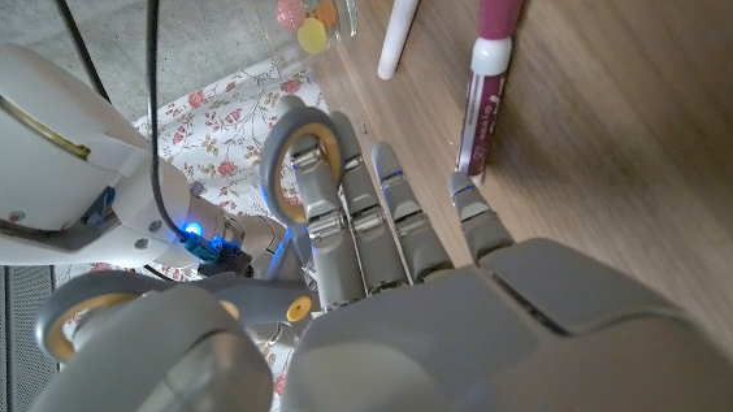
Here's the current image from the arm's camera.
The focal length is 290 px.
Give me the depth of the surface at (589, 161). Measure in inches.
5.1 in

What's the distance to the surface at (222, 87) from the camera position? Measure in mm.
929 mm

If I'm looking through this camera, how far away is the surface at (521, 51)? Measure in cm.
14.1 cm

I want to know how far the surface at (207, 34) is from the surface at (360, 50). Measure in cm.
75.9 cm

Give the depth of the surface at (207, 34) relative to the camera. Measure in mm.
868 mm

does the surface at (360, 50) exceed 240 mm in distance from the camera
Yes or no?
yes

